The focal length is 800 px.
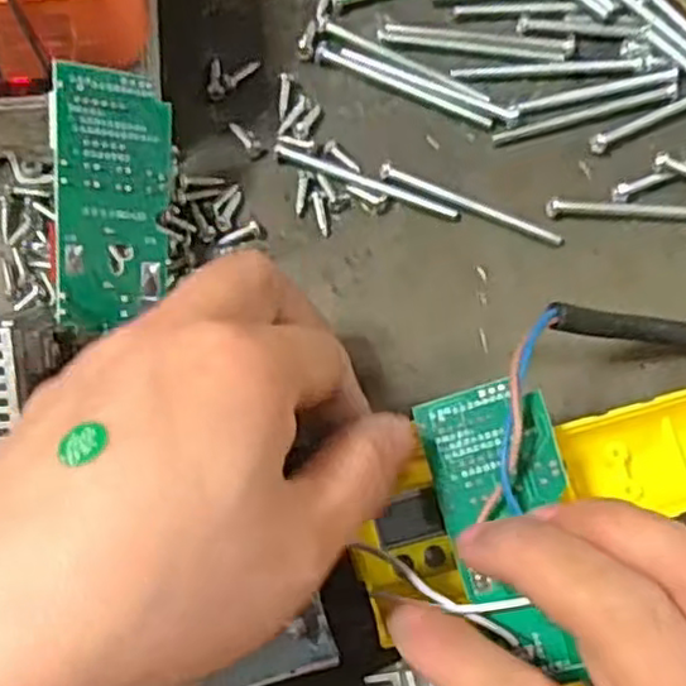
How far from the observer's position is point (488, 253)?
275 mm

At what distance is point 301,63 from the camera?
0.294m

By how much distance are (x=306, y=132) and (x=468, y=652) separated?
18.2 centimetres

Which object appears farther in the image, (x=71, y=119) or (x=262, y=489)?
(x=71, y=119)

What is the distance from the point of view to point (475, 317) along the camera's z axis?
0.877 feet

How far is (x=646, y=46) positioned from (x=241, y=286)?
18.1 centimetres

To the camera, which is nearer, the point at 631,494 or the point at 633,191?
the point at 631,494

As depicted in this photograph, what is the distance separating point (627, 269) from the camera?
27.7cm

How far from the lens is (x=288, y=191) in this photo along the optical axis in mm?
278

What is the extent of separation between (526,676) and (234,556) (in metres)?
0.069

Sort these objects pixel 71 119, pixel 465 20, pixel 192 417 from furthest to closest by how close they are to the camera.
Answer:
pixel 465 20 → pixel 71 119 → pixel 192 417

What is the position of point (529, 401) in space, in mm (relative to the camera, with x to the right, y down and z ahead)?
(48, 17, 214)

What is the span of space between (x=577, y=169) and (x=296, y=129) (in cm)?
9.4

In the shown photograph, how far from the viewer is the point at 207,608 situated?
13.7 centimetres

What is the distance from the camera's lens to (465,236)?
0.907 ft

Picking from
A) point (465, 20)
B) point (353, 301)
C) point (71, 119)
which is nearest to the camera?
point (71, 119)

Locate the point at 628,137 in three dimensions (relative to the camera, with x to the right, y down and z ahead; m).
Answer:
(0.092, -0.063, 0.291)

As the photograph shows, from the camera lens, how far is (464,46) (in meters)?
0.300

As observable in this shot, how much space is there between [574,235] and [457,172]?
43mm

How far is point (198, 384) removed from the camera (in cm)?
15.2

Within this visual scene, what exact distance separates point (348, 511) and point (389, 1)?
20.3 centimetres

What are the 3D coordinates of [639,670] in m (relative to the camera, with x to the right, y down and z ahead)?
(0.058, 0.064, 0.149)
